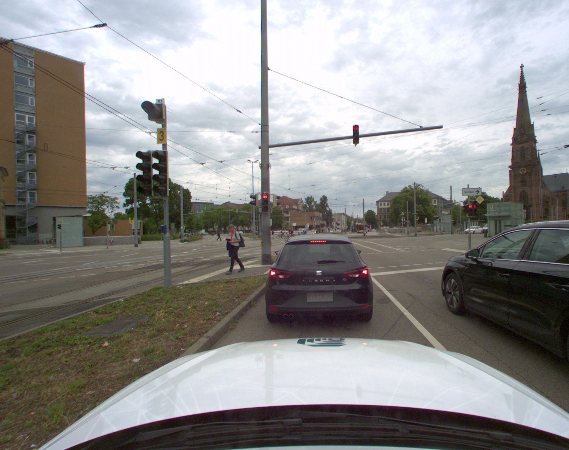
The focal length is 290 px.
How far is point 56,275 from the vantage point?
13473mm

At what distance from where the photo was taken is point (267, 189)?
13286 mm

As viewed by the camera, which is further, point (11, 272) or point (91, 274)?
point (11, 272)

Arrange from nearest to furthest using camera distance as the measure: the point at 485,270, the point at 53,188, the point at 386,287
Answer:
the point at 485,270, the point at 386,287, the point at 53,188

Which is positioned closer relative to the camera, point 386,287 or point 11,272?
point 386,287

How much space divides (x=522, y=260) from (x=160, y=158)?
24.5ft

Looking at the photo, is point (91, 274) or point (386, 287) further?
point (91, 274)

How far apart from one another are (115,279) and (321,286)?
9.46 meters

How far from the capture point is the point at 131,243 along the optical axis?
52042 mm

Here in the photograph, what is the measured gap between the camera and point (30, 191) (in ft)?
205

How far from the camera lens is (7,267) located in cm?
1715

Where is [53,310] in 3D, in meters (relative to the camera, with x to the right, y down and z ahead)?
(-4.87, 1.81, 6.85)

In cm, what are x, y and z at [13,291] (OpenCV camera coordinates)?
(-778, 192, 945)

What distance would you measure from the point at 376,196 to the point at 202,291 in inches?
1231

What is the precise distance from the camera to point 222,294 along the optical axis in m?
6.68

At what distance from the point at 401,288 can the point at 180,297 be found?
532 centimetres

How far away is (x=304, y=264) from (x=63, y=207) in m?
76.0

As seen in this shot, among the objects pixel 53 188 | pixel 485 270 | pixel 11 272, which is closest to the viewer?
pixel 485 270

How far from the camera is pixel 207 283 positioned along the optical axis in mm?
8590

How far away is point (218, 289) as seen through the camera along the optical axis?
24.3 ft

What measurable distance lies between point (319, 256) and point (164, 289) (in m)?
4.86

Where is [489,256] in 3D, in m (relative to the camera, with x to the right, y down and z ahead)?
(3.25, 0.50, 4.24)

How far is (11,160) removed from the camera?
61.0 m
